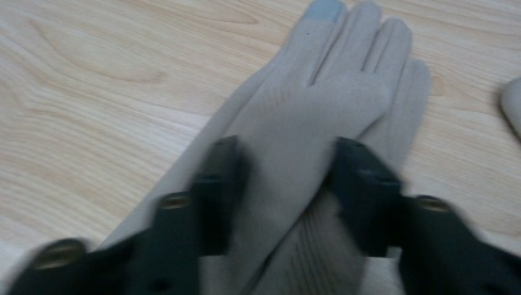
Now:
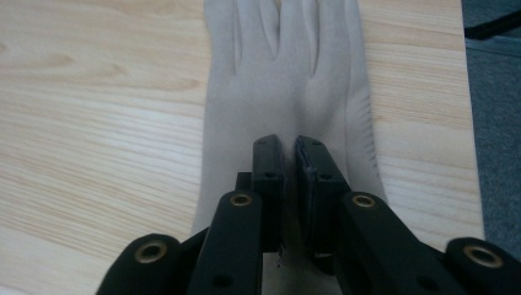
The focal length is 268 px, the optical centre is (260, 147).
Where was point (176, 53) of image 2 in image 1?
[473, 164]
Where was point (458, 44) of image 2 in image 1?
out of view
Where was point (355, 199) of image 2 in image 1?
on the gripper
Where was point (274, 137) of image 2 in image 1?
moved
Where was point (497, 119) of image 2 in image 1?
out of view
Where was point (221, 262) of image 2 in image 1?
on the gripper
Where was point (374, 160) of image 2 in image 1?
moved
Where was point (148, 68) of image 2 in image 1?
[441, 181]
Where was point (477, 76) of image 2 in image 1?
out of view
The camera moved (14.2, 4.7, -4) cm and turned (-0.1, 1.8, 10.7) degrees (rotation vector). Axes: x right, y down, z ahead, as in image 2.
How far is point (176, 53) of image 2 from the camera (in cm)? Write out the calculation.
Same point in image 1: (473, 164)
Lens distortion: small
With the camera's turn undone = (473, 164) rotated by (0.1, -1.8, -10.7) degrees = (459, 125)
Disparity in x = 459 - 176 = 283 px
Pixels from centre = 459 - 260 = 199 px
Depth = (focal length * move right - pixels from centre * move ahead) / disparity = (268 * 14.2 - 199 * (-4)) / 283 = (3805.6 - (-796)) / 283 = 4601.6 / 283 = 16.3 cm
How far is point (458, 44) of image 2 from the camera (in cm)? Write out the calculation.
Same point in image 1: out of view, so can't triangulate
Estimated depth: about 15.4 cm
